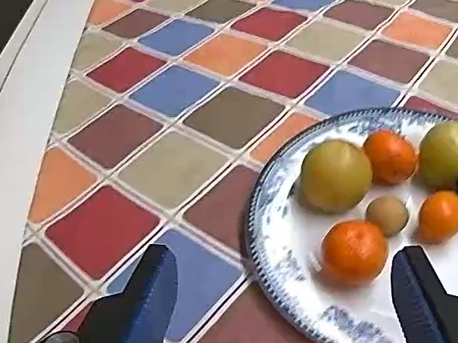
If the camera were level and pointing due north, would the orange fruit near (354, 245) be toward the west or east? east
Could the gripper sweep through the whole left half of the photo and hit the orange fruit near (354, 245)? no
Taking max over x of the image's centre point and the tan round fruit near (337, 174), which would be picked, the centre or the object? the object
